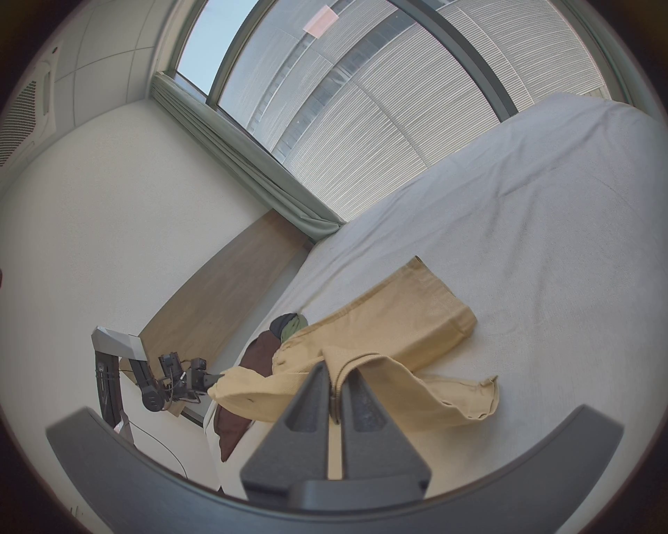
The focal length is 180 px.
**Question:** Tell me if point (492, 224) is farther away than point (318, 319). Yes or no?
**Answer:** No

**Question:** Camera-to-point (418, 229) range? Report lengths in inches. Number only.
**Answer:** 19.1

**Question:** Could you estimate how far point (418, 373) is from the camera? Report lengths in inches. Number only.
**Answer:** 8.3

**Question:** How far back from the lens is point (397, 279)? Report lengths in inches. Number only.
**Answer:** 15.0

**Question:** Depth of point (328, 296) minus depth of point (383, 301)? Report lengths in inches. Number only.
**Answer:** 9.7

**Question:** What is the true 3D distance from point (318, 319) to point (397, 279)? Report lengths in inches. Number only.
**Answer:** 11.2

